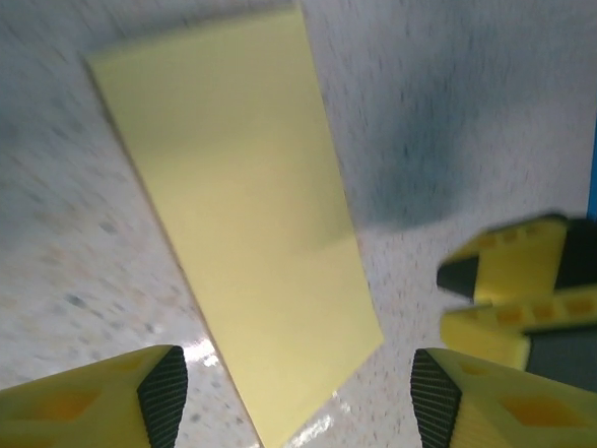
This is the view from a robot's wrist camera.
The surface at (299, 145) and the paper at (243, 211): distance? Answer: approximately 4.2 centimeters
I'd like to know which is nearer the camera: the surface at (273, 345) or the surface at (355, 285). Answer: the surface at (273, 345)
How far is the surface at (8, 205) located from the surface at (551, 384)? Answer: approximately 14.4 centimeters
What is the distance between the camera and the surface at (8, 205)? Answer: approximately 11.6 centimeters
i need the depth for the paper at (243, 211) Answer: approximately 17.0 centimeters
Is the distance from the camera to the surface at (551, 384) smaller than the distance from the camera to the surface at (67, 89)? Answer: yep
